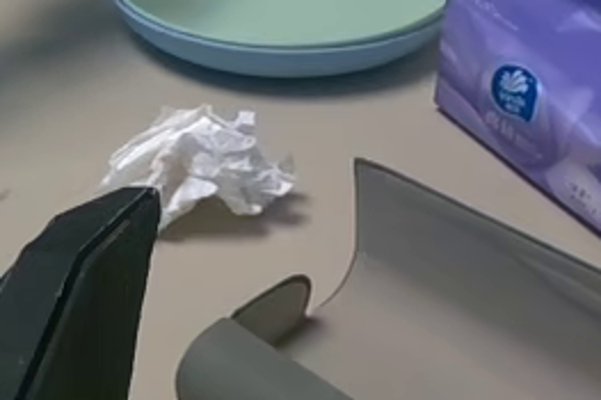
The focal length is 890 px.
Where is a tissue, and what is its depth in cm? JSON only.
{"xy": [197, 154], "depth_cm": 31.8}
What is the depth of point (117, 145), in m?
0.377
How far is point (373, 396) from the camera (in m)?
0.263
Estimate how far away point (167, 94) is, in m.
0.414
